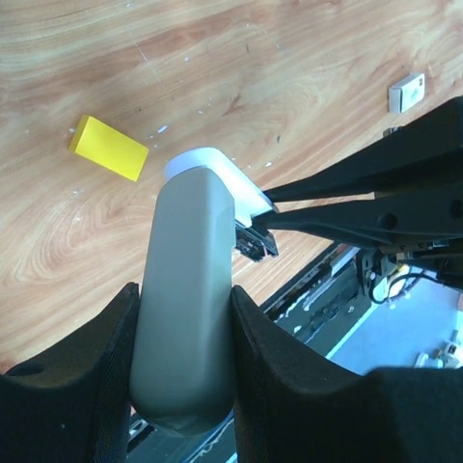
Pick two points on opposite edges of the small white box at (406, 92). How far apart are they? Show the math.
Physical size ≈ 4.0 cm
Edges: (406, 76), (406, 110)
Apparent size = 110 - 76 = 34 px
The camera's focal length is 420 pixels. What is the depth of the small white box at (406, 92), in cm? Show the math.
Depth = focal length · physical size / apparent size = 420 · 4.0 / 34 = 49.4 cm
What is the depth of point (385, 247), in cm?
24.4
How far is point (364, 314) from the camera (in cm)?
58.5
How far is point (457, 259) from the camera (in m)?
0.51
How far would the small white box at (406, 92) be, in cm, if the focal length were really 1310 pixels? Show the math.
Depth = focal length · physical size / apparent size = 1310 · 4.0 / 34 = 154.1 cm
